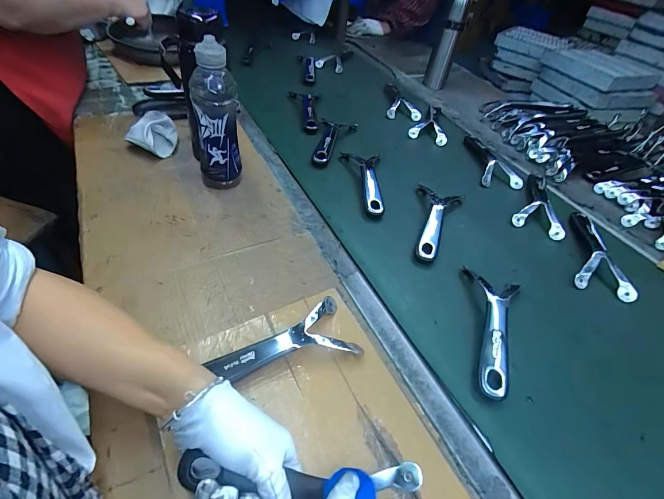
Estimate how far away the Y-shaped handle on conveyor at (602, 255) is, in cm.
58.9
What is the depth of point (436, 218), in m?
0.576
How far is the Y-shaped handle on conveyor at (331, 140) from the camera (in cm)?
73.8
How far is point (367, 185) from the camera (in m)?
0.629
